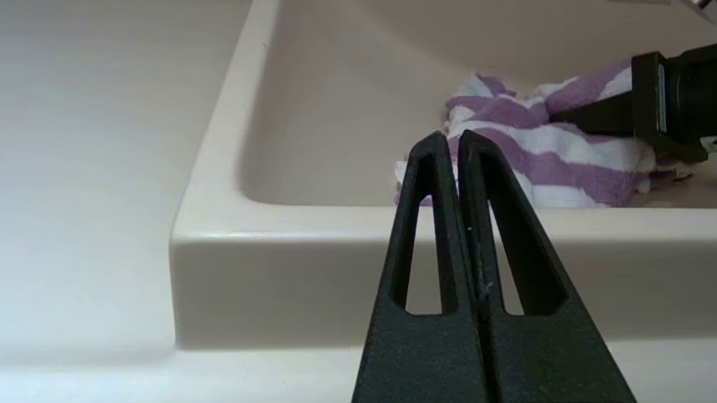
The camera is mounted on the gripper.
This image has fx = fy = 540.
Input: How far into the scene is the spot at pixel (207, 229), counting from the camera?
Output: 17 centimeters
Input: Point to a purple-and-white striped towel, then give the depth in centimeters.
Output: (554, 156), 30 centimeters
Input: what is distance of the spot at pixel (113, 104) to the camera
Output: 31 centimeters
Input: Find the cream sink basin. Give the pixel, then the depth in centimeters.
Output: (336, 75), 36 centimeters
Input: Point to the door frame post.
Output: I don't see the door frame post anywhere in the frame.
